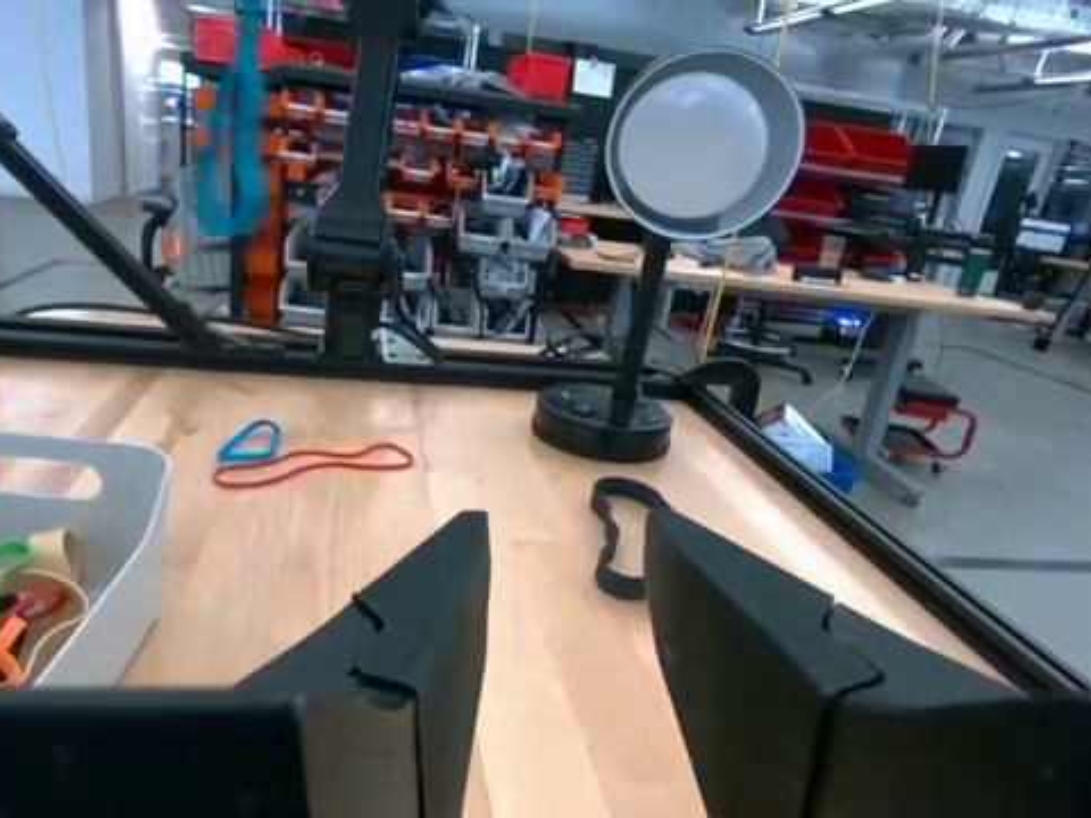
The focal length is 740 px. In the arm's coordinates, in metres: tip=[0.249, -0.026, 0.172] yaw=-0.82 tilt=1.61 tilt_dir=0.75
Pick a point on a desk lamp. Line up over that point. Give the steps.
Desk lamp: at (703, 144)
Where the gripper would land: below the picture
Error right in the picture ~ 0.116 m
Error up in the picture ~ 0.406 m
Picture right, in the arm's axes = (cos(yaw), sin(yaw)) = (cos(-0.82), sin(-0.82)) = (0.682, -0.731)
Picture up, in the arm's axes = (-sin(yaw), cos(yaw)) = (0.731, 0.682)
Move = error right * picture right + error up * picture up = 0.116 * (0.682, -0.731) + 0.406 * (0.731, 0.682) = (0.376, 0.192) m
Target = tip + move = (0.249, -0.026) + (0.376, 0.192) = (0.625, 0.166) m
Distance to move = sqrt(0.376**2 + 0.192**2) = 0.422 m
Lined up already (within 0.02 m)? 0.422 >= 0.02, so no
